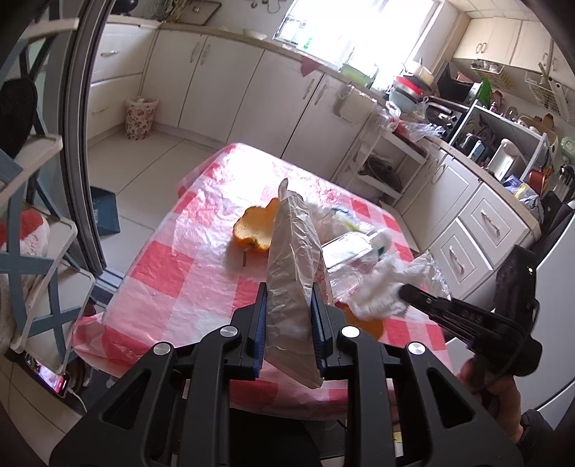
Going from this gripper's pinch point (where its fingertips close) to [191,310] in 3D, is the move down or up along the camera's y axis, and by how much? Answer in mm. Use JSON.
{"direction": "down", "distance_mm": 38}

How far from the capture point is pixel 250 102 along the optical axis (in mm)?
1150

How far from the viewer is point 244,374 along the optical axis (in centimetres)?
6.4

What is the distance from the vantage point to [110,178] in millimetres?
790

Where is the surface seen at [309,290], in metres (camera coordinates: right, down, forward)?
(0.012, 0.029, 0.110)

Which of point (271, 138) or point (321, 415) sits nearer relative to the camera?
point (321, 415)

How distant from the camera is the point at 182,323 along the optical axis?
0.17 m

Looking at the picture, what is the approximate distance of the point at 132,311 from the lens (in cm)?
15.6

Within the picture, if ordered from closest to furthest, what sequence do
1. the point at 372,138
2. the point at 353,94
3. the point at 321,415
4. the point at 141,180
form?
the point at 321,415
the point at 141,180
the point at 353,94
the point at 372,138

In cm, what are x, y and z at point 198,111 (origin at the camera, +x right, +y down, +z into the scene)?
(-55.3, -77.6, 118.1)

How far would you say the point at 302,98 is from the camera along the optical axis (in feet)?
3.69

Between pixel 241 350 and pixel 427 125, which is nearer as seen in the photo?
pixel 241 350

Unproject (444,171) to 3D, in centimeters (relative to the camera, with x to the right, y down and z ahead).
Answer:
(85.1, -33.2, 93.3)

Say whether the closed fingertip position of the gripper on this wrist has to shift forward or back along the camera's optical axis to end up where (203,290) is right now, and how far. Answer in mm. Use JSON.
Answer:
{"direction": "forward", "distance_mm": 81}

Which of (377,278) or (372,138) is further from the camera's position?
(372,138)

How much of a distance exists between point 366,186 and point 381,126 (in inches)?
14.92

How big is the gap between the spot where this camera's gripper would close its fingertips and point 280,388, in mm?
111

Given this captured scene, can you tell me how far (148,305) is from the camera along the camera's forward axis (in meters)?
0.17

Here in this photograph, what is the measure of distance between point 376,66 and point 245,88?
1.05 m

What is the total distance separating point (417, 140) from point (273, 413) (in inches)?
54.94

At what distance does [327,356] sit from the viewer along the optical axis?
0.225 ft

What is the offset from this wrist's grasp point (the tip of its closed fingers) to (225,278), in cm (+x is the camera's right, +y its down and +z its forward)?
(-6.6, 1.5, 10.4)

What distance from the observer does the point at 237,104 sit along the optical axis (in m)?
1.16

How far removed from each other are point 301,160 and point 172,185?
817mm

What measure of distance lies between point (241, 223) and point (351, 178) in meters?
1.09

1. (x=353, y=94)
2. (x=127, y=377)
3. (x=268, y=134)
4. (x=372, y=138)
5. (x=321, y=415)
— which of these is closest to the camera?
(x=127, y=377)

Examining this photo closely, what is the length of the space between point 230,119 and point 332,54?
3.411 feet
